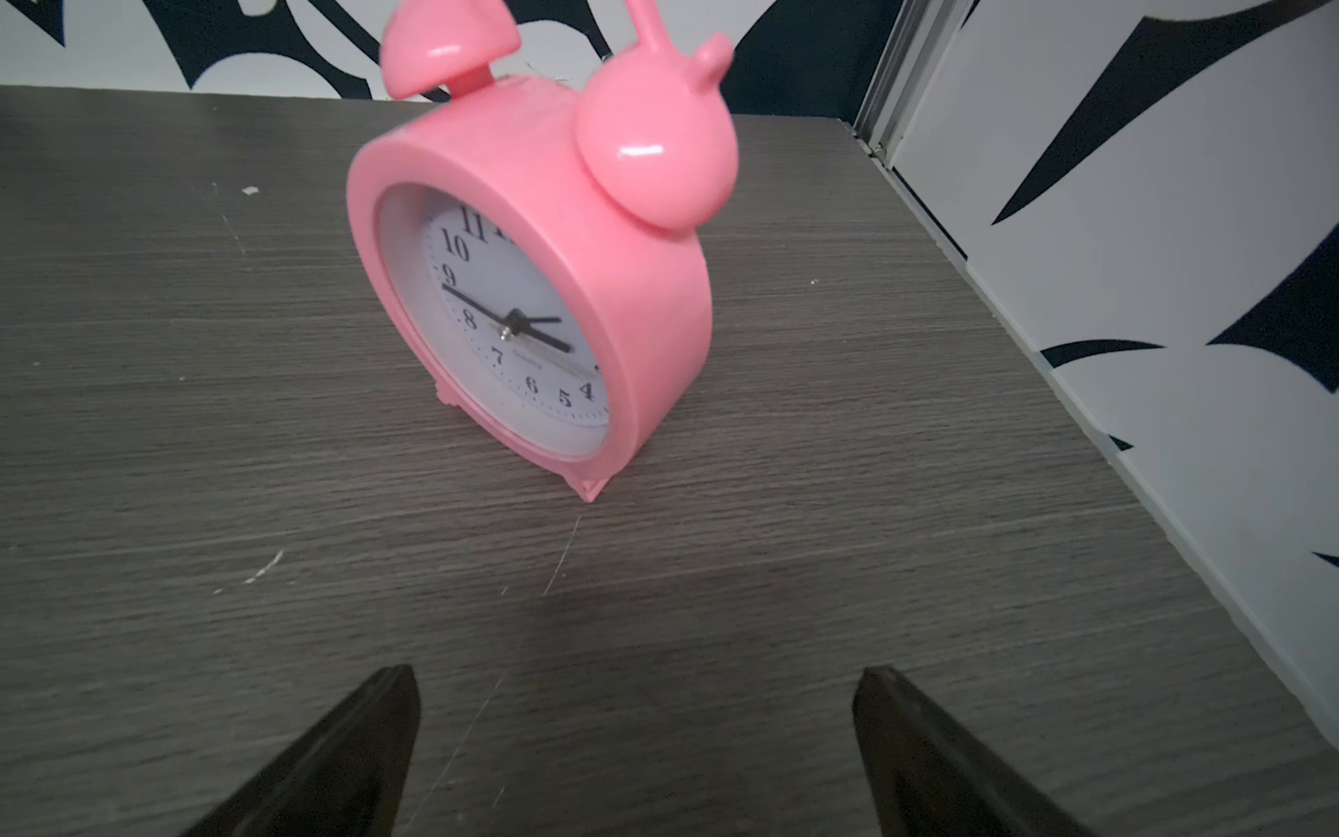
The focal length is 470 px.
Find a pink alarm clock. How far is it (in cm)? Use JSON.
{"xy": [532, 204], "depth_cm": 9.0}
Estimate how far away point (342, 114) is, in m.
0.33
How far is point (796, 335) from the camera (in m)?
0.24
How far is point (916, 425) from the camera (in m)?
0.21
